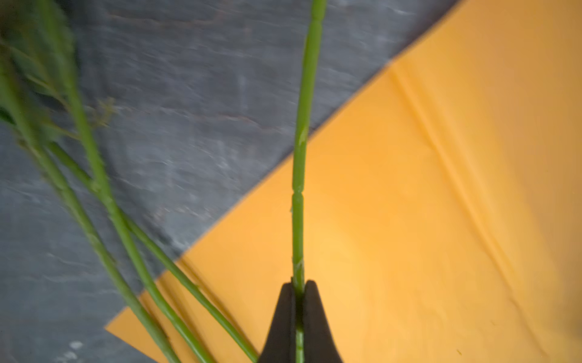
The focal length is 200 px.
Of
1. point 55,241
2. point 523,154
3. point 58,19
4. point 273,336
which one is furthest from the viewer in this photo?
point 523,154

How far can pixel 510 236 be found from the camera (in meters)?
0.212

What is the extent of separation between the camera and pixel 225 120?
0.462 ft

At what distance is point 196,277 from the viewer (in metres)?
0.159

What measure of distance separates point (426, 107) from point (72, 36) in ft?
0.790

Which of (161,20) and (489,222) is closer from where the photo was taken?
(161,20)

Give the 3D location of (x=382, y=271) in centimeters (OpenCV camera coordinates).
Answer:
(8.3, 8.1, 19.1)

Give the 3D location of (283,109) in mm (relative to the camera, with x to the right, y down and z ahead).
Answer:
(-8, -46, 146)

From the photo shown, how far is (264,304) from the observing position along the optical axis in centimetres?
17.5

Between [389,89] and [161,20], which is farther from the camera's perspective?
[389,89]

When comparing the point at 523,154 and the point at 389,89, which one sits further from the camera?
the point at 523,154

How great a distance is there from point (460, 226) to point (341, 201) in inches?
4.99

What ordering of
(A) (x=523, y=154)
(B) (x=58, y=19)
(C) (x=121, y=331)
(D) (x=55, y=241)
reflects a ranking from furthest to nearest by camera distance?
(A) (x=523, y=154)
(C) (x=121, y=331)
(D) (x=55, y=241)
(B) (x=58, y=19)

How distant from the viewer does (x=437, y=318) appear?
0.217 meters

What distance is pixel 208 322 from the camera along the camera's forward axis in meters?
0.169

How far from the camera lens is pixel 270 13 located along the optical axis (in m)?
0.133

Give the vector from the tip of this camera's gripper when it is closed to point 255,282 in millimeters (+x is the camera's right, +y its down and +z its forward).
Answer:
(-31, 30, 76)

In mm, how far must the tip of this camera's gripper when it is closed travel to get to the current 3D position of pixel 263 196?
76

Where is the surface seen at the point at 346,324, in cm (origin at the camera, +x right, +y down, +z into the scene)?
(5.0, 13.1, 19.6)

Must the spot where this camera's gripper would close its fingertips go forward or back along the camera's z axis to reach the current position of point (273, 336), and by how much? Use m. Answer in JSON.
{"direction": "back", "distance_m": 0.030}

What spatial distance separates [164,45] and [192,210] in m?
0.101

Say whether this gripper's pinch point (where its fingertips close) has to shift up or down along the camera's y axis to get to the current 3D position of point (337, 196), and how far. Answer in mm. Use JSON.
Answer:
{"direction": "up", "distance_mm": 37}

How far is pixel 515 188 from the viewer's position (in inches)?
7.88

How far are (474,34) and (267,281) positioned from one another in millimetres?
250

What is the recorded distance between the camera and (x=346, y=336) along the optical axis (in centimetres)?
19.9

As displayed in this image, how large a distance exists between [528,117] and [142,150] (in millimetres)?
320

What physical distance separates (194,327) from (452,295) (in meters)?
0.251
